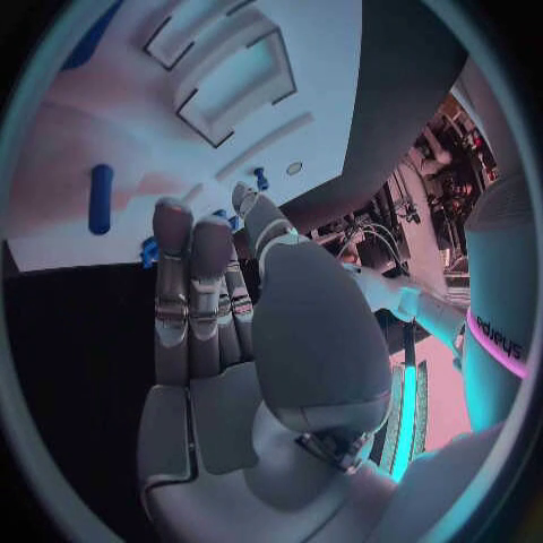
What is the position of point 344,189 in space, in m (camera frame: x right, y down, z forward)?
(0.188, -0.158, 0.323)

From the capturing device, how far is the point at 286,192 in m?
0.245

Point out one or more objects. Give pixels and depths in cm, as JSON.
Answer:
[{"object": "board", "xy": [283, 125], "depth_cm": 11.7}]

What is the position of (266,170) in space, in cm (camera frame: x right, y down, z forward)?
(-0.1, -9.6, 16.7)

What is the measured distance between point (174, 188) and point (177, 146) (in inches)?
1.88

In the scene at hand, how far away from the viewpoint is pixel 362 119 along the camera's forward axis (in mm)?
127

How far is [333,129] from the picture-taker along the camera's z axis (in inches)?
5.37

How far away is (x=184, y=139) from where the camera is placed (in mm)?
94

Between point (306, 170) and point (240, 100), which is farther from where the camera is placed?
point (306, 170)

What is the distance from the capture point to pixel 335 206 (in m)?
0.430

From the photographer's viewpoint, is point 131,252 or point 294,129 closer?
point 294,129

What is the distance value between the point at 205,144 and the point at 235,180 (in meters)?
0.060

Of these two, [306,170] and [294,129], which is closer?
[294,129]

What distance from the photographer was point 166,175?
0.115 m

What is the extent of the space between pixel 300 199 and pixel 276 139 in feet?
0.595

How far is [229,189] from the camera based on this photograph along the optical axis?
0.177 meters

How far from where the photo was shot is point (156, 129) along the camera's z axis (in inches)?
2.88

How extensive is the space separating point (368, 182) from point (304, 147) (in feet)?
0.927
